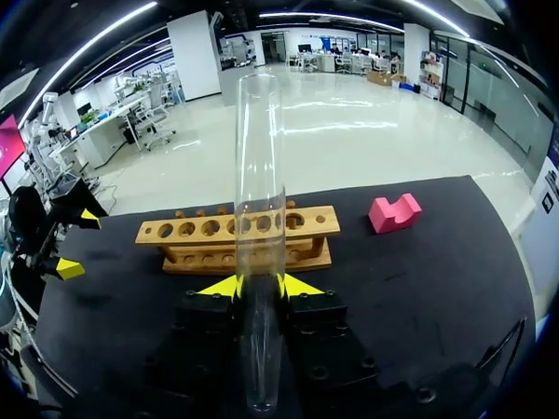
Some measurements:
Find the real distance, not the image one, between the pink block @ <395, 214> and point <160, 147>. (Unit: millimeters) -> About 2957 millimeters apart.
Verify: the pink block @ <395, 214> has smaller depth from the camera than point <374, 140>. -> yes
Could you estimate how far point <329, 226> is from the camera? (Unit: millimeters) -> It's 195 millimeters away.
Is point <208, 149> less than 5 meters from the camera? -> yes
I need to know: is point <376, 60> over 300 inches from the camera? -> no
